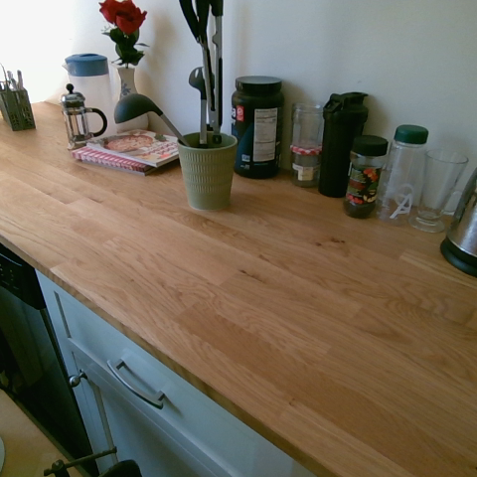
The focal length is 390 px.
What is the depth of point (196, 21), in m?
0.69
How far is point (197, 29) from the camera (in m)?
0.70
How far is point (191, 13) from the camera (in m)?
0.69
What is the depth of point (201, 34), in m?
0.71
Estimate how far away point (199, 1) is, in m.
0.67
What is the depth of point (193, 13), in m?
0.68
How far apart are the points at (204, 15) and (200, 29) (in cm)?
2.5
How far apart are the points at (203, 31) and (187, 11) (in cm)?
4.1
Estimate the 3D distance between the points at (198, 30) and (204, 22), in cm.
1.7
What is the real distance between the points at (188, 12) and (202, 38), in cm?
4.7
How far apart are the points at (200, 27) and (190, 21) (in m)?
0.02
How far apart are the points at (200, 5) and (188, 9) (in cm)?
2.3
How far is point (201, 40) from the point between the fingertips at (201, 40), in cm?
1.3
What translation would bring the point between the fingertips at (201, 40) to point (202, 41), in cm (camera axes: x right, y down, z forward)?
0.3, 0.7, -1.1
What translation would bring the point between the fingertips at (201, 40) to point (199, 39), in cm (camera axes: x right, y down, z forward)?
-0.3, 0.4, -1.2
